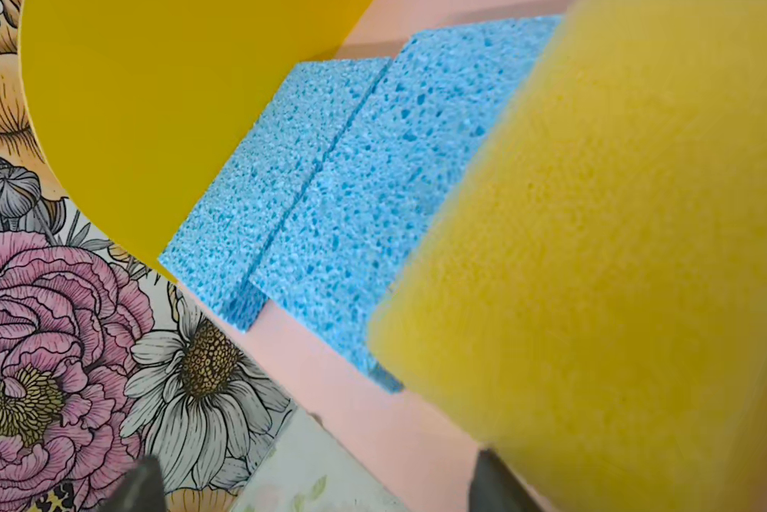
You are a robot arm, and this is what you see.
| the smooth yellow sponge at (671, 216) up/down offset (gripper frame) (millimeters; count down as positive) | -40 |
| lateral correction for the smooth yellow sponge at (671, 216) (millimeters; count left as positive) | -66 |
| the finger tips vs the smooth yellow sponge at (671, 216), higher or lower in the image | lower |
